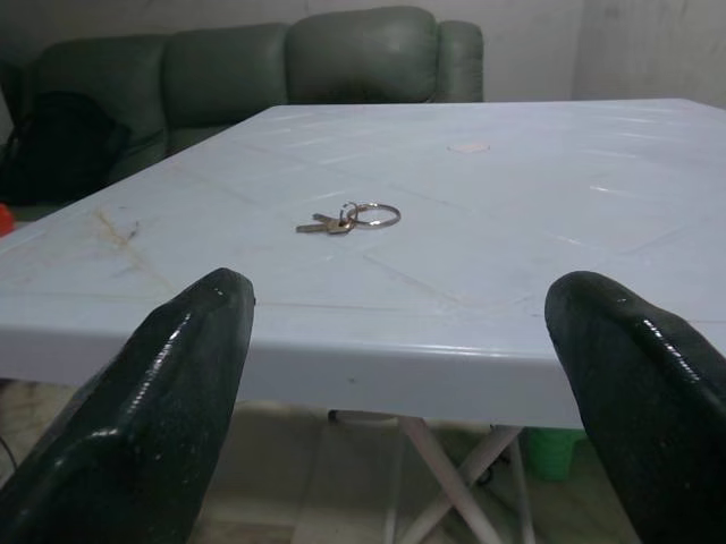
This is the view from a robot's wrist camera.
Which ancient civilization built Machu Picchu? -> Machu Picchu was built by the Inca, though in the 15th century rather than in ancient times.
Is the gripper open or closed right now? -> The gripper is open, with a wide gap between its two dark fingers.
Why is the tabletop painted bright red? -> It isn't red; the tabletop is white.
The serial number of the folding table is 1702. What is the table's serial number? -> 1702
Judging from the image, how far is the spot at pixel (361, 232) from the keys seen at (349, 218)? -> roughly 0.027 m
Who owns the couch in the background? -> I can't tell from the photo who owns the couch.
